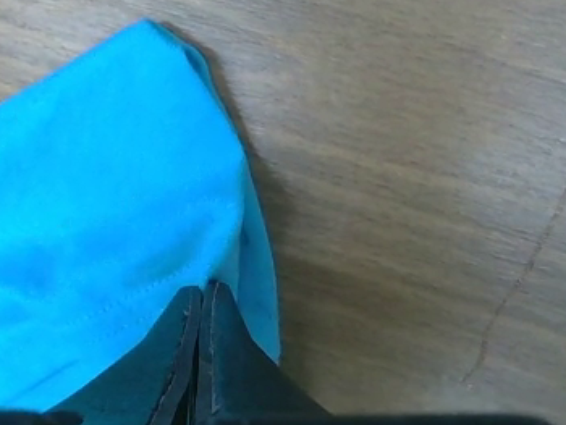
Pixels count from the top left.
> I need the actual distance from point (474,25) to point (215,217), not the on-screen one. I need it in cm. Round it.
approx 8 cm
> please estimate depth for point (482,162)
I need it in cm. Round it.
That's 16 cm.
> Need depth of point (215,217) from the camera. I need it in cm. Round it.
Somewhere near 16 cm.
